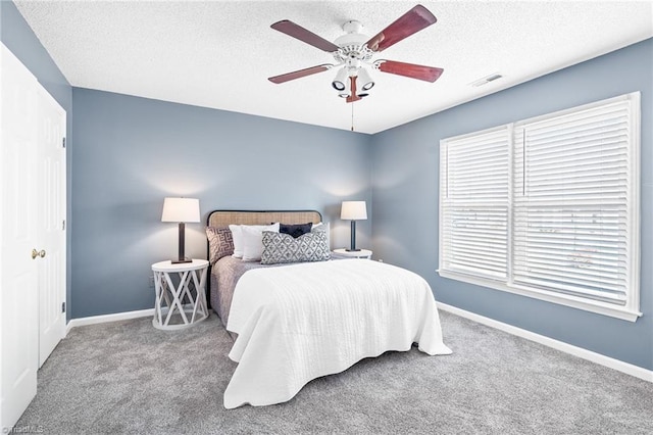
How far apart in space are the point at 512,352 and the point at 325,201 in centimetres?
310

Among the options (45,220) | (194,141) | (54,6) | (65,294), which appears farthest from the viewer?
(194,141)

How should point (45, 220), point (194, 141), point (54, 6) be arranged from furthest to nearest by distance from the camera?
point (194, 141) → point (45, 220) → point (54, 6)

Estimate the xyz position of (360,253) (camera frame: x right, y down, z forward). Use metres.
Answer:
(0.49, 0.52, 4.51)

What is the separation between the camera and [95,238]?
346 centimetres

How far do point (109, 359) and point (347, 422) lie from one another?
2048 millimetres

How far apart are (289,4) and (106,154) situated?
2758 mm

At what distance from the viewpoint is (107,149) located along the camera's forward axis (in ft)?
11.5

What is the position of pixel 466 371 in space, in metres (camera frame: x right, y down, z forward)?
(1.09, 1.19, 2.41)

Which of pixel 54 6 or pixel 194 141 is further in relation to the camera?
pixel 194 141

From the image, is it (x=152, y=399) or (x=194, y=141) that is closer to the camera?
(x=152, y=399)

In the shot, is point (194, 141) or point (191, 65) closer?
point (191, 65)

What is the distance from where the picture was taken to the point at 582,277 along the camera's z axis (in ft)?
8.80

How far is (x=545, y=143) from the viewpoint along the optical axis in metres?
2.96

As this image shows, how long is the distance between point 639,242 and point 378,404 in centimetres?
231

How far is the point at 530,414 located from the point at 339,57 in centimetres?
265

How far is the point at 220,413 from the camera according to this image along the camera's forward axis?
1898mm

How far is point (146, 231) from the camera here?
12.1 ft

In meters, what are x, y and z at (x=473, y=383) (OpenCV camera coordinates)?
(1.06, 1.19, 2.25)

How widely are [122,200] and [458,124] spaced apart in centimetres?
408

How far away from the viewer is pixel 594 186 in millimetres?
2611

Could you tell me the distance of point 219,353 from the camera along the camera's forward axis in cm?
272

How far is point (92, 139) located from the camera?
3.42 meters
